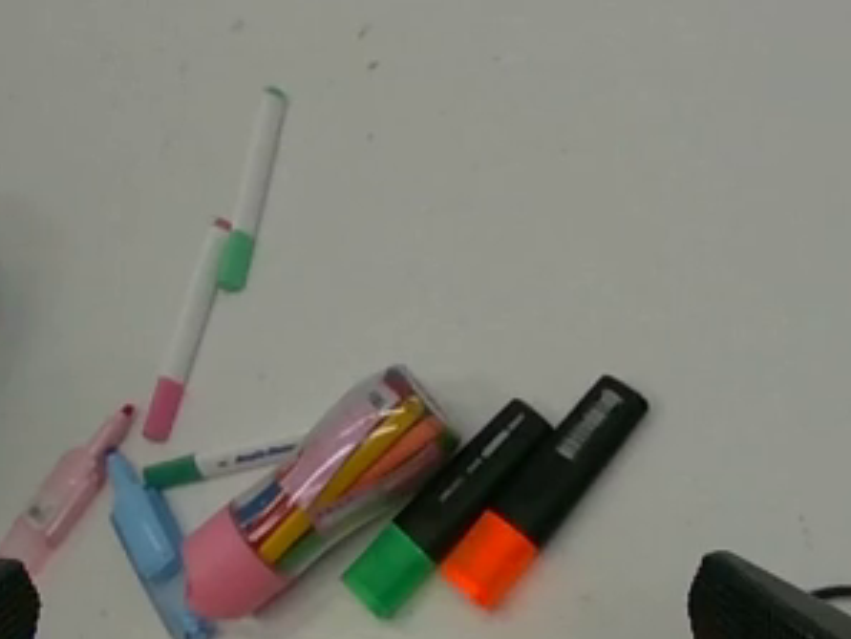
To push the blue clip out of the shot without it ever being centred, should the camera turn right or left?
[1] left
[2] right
[2]

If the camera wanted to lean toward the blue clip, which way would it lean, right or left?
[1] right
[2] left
[2]

